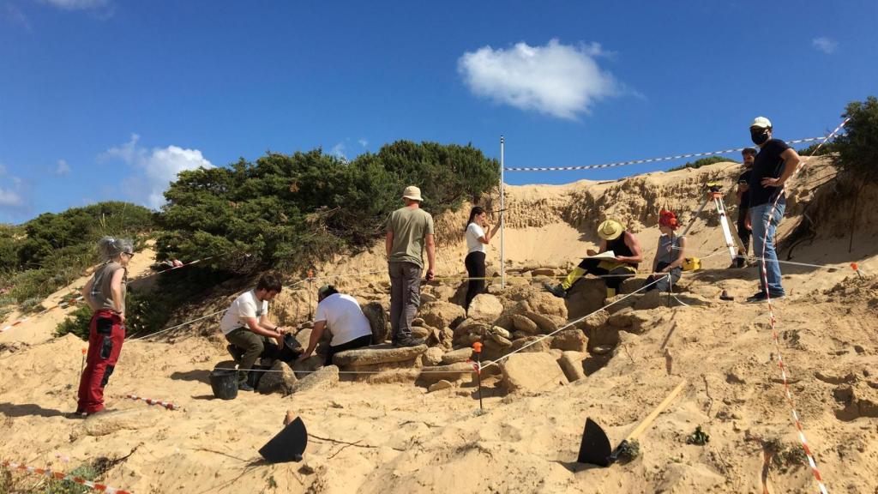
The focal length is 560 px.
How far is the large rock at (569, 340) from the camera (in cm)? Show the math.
Opposite edges: (551, 338), (588, 340)
True span ~ 35.1 cm
Apparent span = sqrt((588 - 551)**2 + (340 - 338)**2) = 37 px
Depth = focal length * true span / apparent span = 560 * 35.1 / 37 = 531.2 cm
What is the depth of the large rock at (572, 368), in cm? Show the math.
Opposite edges: (572, 351), (572, 382)
True span ~ 26.8 cm
Apparent span = 382 - 351 = 31 px
Depth = focal length * true span / apparent span = 560 * 26.8 / 31 = 484.1 cm
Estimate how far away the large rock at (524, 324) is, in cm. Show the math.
Opposite edges: (511, 319), (540, 330)
True span ~ 30.8 cm
Apparent span = sqrt((540 - 511)**2 + (330 - 319)**2) = 31 px
Depth = focal length * true span / apparent span = 560 * 30.8 / 31 = 556.4 cm
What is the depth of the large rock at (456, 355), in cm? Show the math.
Opposite edges: (441, 358), (472, 353)
True span ~ 31.5 cm
Apparent span = sqrt((472 - 441)**2 + (358 - 353)**2) = 31 px
Depth = focal length * true span / apparent span = 560 * 31.5 / 31 = 569.0 cm
